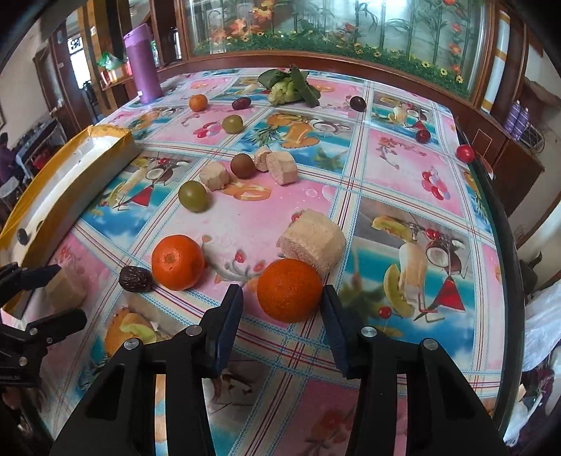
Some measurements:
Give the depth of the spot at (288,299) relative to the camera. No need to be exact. 10 centimetres
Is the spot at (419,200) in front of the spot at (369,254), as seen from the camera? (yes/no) no
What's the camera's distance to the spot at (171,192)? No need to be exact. 19 centimetres
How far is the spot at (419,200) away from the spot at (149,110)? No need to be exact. 51 centimetres
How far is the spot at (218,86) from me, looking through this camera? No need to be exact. 38 centimetres
